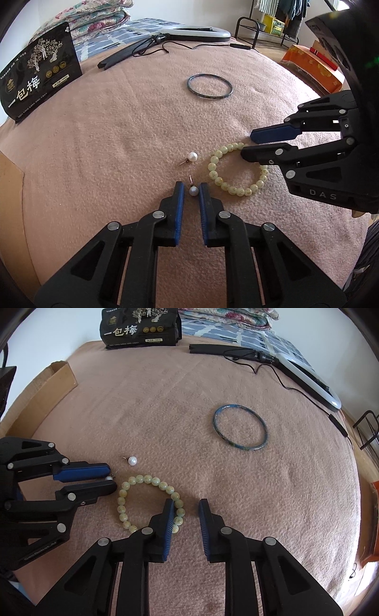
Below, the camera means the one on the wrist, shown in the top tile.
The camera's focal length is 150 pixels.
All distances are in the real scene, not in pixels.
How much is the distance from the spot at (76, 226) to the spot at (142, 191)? 8cm
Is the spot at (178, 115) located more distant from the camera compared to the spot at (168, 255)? yes
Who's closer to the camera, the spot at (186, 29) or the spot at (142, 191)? the spot at (142, 191)
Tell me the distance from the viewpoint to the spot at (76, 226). 9cm
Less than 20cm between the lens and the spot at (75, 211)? yes
